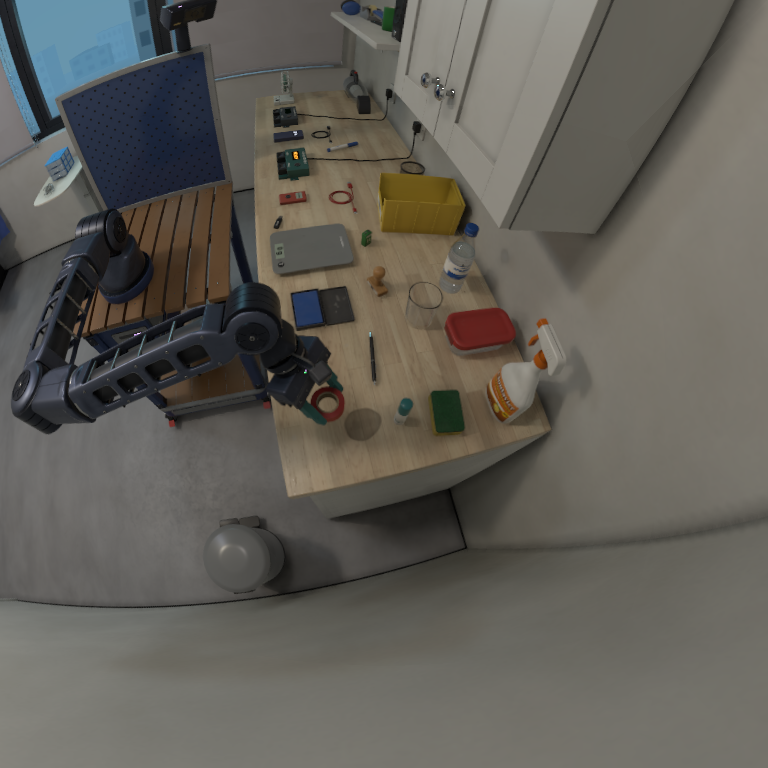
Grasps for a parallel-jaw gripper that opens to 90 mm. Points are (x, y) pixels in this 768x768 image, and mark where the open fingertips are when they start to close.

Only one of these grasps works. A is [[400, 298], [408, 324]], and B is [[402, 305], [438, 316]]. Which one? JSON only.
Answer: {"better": "B", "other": "slips"}

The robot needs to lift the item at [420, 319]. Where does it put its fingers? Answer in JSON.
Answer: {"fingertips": [[403, 306], [437, 317]]}

